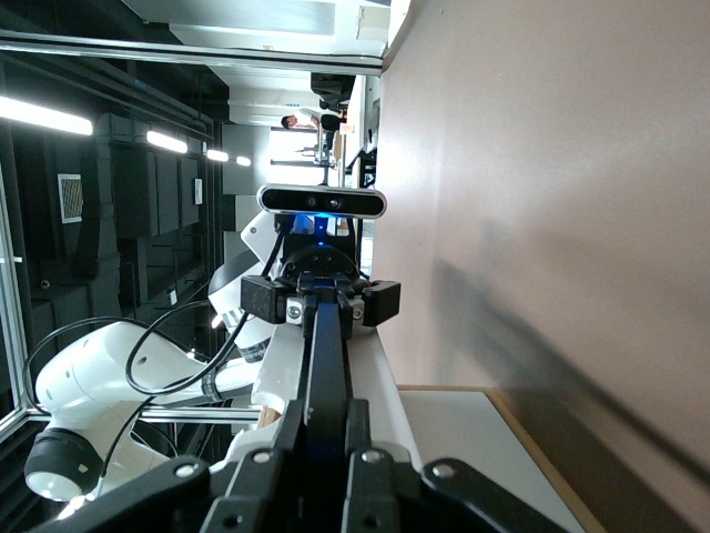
Of the spot at (362, 337) and the spot at (631, 222), the camera is closer to the spot at (631, 222).
The camera is separated from the spot at (650, 304) by 216 mm.
The spot at (362, 194) lies at roughly 365 mm from the camera.
The range from the camera to the spot at (72, 44) is 1179 mm.
